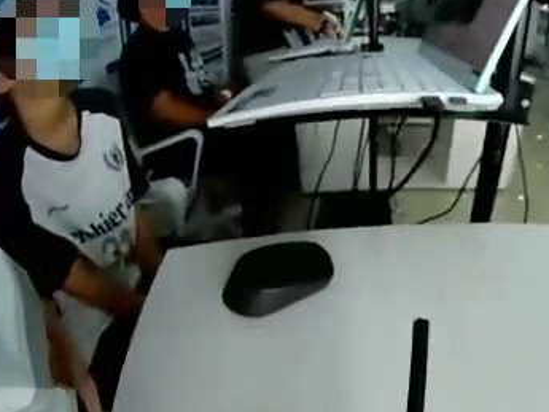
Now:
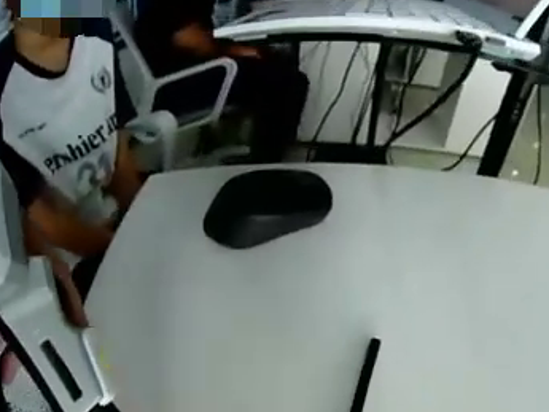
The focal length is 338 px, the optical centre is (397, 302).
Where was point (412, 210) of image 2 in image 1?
[408, 266]
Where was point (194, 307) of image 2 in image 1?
[222, 372]
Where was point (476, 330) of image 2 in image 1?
[472, 371]
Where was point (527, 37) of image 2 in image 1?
[489, 86]
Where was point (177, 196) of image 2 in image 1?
[195, 272]
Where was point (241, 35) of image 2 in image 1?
[231, 123]
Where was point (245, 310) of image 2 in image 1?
[267, 373]
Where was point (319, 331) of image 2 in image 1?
[332, 386]
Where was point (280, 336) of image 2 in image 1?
[299, 393]
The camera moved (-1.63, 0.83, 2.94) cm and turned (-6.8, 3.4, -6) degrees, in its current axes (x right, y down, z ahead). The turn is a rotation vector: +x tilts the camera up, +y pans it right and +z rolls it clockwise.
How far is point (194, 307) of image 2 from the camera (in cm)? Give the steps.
Same point in image 1: (222, 372)
Lens distortion: too large to triangulate
Depth by eye ≈ 19.5 cm
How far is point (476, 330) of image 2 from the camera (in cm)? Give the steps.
Same point in image 1: (472, 371)
Lens distortion: small
Without the rotation = (472, 371) rotated by (6.8, -3.4, 6) degrees = (445, 336)
Parallax in x = 445 − 476 = -31 px
Pixels from centre = 445 − 397 = 48 px
Depth = (focal length × move right − pixels from centre × move ahead) / parallax = (338 × (-1.63) − 48 × 2.94) / (-31) = (-550.94 − 141.12) / (-31) = -692.06 / (-31) = 22.3 cm
